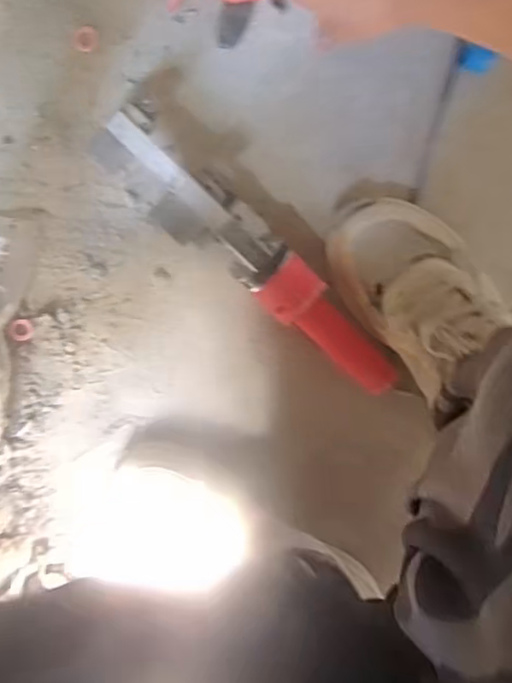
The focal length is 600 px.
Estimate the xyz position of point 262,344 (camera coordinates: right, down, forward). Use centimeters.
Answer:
(0.0, 0.0, 59.6)

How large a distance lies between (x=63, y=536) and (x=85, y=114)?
0.412 meters

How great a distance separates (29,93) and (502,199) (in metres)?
0.463

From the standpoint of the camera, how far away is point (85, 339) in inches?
22.03

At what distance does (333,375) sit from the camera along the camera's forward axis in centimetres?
59.1

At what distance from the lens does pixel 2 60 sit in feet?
1.606

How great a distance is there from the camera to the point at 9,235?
0.520 m

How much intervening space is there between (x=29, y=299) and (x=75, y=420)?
0.127 metres

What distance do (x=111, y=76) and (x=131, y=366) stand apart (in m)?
0.273

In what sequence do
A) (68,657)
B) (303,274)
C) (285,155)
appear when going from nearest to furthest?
(68,657) → (303,274) → (285,155)

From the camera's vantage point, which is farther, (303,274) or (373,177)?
(373,177)

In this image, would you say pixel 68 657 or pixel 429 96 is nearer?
pixel 68 657

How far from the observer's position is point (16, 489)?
57.8 centimetres

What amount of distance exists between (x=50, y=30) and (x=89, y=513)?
465mm

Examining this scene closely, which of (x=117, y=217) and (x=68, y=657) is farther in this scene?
(x=117, y=217)

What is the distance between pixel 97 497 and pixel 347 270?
1.077 feet

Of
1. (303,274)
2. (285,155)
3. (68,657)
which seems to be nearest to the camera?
(68,657)

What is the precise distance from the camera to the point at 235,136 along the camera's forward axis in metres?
0.548

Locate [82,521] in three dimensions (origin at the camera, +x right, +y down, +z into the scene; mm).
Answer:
(-179, 178, 605)

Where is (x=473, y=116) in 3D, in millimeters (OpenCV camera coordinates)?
(194, -211, 584)

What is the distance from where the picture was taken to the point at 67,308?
21.85 inches

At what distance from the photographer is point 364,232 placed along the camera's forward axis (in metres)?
0.537

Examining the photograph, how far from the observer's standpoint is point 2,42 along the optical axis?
486mm
